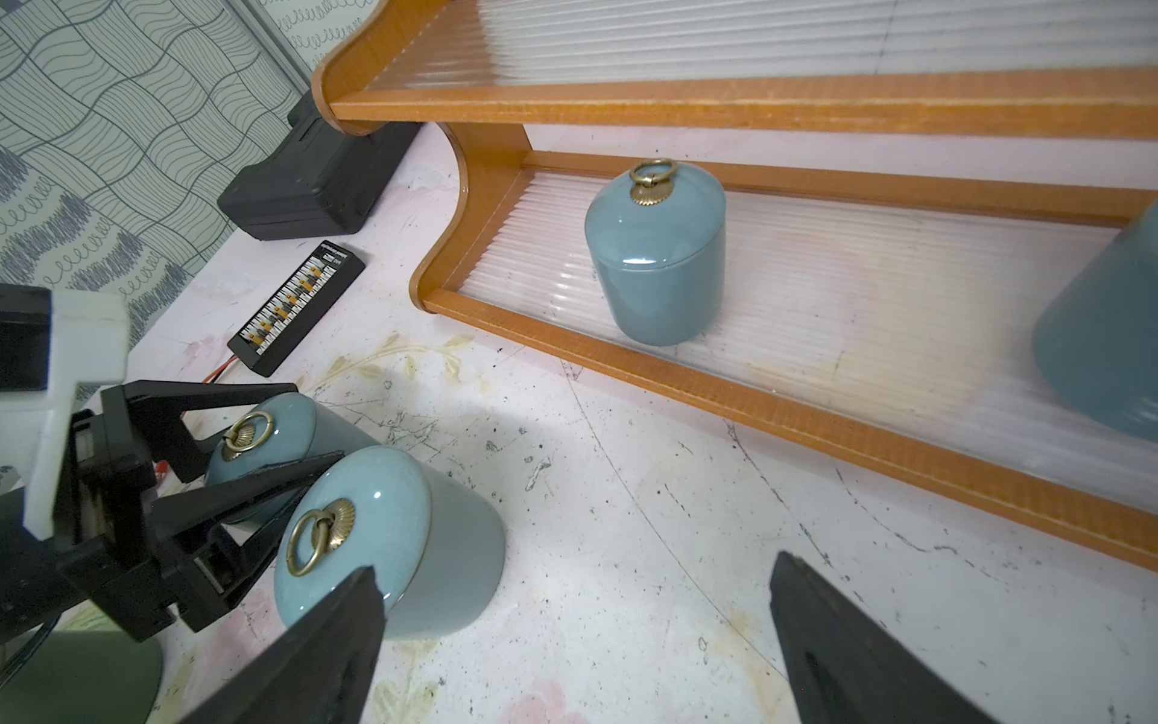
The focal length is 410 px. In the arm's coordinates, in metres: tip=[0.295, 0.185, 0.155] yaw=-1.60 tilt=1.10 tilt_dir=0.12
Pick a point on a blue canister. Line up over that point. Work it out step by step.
Blue canister: pixel (653, 224)
Spot straight below the gripper: (653, 627)
Error right in the picture ≈ 0.030 m
Error up in the picture ≈ 0.152 m
Picture right, in the arm's axes = (cos(yaw), sin(yaw)) = (cos(-1.60), sin(-1.60)) = (-0.029, -1.000)
Picture up, in the arm's axes = (-sin(yaw), cos(yaw)) = (1.000, -0.029)
Move = error right × picture right + error up × picture up = 0.030 × (-0.029, -1.000) + 0.152 × (1.000, -0.029) = (0.151, -0.034) m
New position = tip + move = (0.295, 0.185) + (0.151, -0.034) = (0.446, 0.151) m
Distance to move = √(0.151² + (-0.034)²) = 0.155 m
Lined up to begin with (within 0.02 m)? 0.155 ≥ 0.02, so no
